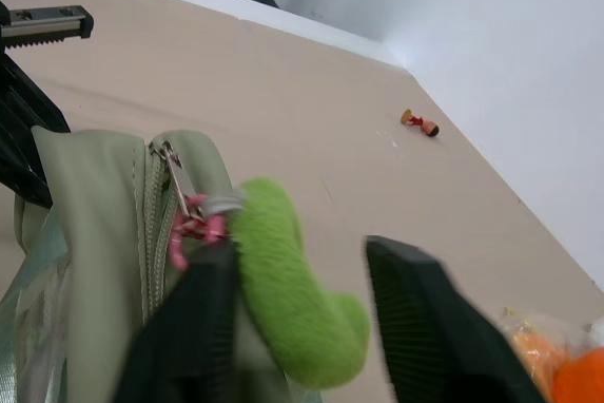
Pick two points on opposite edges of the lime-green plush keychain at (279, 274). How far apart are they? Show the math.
Actual span ≈ 4.6 cm
Edge pixels: (237, 214), (353, 379)
Span in the image = √((353 − 237)² + (379 − 214)²) = 202 px
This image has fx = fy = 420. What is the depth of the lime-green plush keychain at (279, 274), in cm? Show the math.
Distance = focal length × actual span / span in the image = 420 × 4.6 / 202 = 9.6 cm
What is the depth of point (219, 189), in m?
0.115
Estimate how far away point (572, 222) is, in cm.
57.7
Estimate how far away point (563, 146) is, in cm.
59.2
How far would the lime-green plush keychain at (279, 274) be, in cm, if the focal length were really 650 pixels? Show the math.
Distance = focal length × actual span / span in the image = 650 × 4.6 / 202 = 14.8 cm
